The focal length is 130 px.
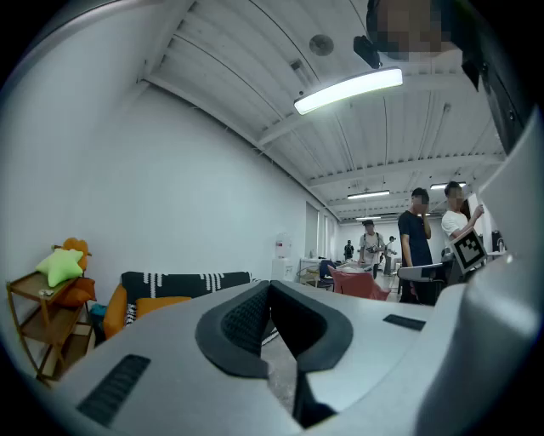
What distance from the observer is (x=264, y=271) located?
2.06m

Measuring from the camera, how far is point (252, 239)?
6.333 feet

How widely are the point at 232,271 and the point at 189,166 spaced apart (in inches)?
55.43

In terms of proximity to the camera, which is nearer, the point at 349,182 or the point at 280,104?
the point at 280,104

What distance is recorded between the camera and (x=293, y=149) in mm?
2215

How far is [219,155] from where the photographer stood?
5.234ft

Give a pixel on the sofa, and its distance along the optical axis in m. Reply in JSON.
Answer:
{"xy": [184, 283], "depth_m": 1.081}

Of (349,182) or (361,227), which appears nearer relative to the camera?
(349,182)

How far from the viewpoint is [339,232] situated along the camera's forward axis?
4939 mm

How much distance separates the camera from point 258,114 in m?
1.55

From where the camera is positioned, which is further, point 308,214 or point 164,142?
point 308,214

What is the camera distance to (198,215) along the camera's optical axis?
134.6cm

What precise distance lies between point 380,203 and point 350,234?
1.69 meters

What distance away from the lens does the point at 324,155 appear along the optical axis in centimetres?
225.7

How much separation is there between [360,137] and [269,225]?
7.095 feet

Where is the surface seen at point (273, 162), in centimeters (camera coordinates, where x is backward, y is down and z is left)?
(-249.7, -115.0, -8.4)

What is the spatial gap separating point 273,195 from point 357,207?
364.8cm

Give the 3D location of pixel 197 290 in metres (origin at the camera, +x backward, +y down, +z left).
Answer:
(-1.147, 0.760, 0.751)
